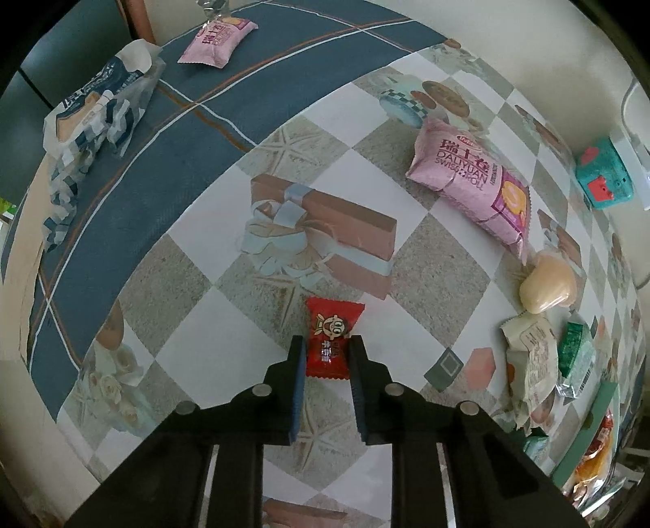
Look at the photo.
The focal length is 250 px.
Estimate how far from the lens pixel [213, 114] is. Measure in cm. No need to be exact. Number only.
Answer:
14
Along the viewing direction, how far away is pixel [516, 196], in cm? No need to be exact. Number only.
Answer:
12
Estimate the distance from the camera to pixel [457, 184]. Measure in cm. No need to be exact. Number only.
Answer:
12
Work out how far pixel [112, 245] is from the camera's viewpoint. Measure in cm. No need to be exact. Number only.
Answer:
12
ok so pixel [290, 362] and pixel [348, 293], which one is further away from the camera in this shot
Answer:
pixel [348, 293]
Can you tell how far pixel [229, 138] is from the camera, in cm? No need to be exact. Number only.
Answer:
14
Straight-line distance, pixel [348, 293] to pixel [516, 196], in cm? No need to be exact. Number only.
Answer:
13
